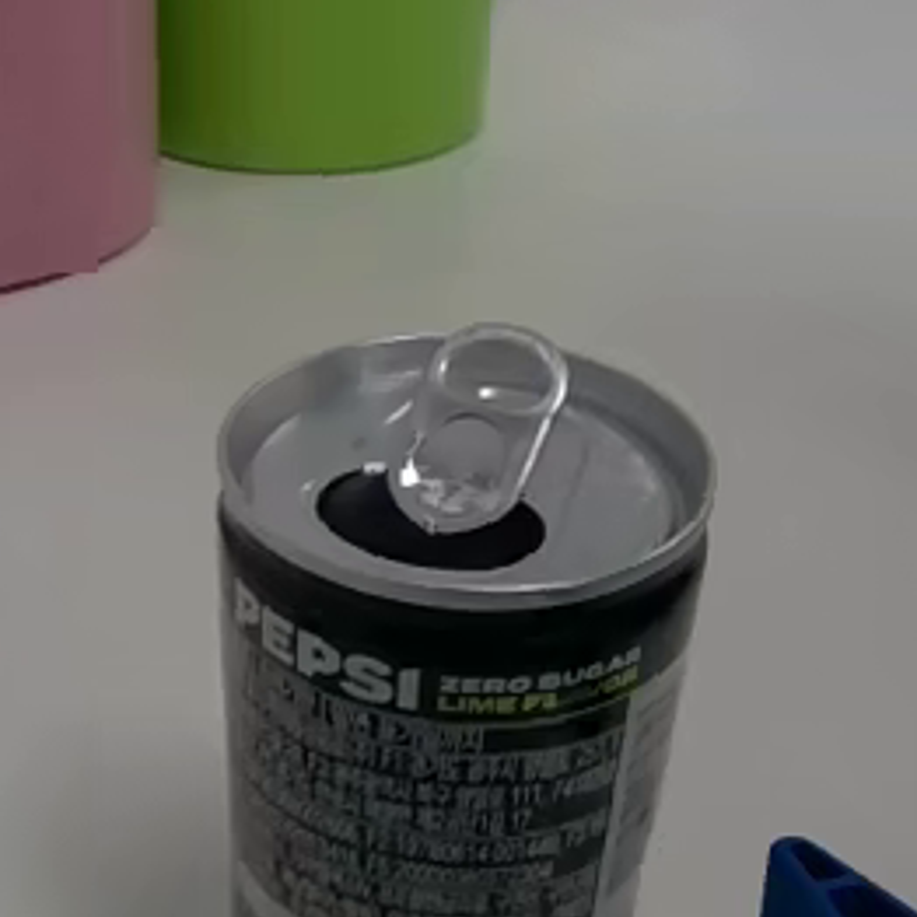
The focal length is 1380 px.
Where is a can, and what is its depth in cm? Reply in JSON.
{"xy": [456, 782], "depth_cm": 13.8}
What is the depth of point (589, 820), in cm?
14.4
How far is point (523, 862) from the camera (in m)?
0.144
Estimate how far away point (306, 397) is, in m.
0.157
